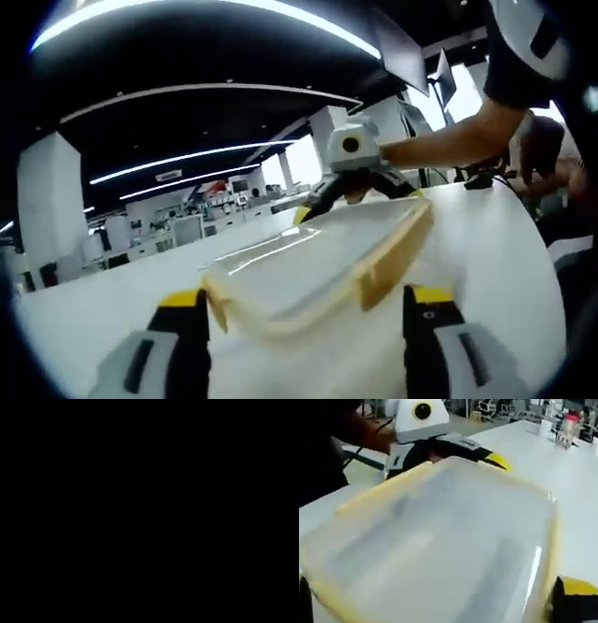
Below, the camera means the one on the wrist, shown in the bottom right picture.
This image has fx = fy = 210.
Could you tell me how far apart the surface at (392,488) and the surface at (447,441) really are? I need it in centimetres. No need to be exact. approx 13 centimetres
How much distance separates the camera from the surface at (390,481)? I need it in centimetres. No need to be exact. The depth is 17 centimetres.
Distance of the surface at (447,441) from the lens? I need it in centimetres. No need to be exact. Approximately 27 centimetres.
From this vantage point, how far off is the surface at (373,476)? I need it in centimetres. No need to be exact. About 33 centimetres from the camera.
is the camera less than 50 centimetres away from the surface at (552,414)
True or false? false
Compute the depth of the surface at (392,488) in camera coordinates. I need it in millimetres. That's 169 millimetres.
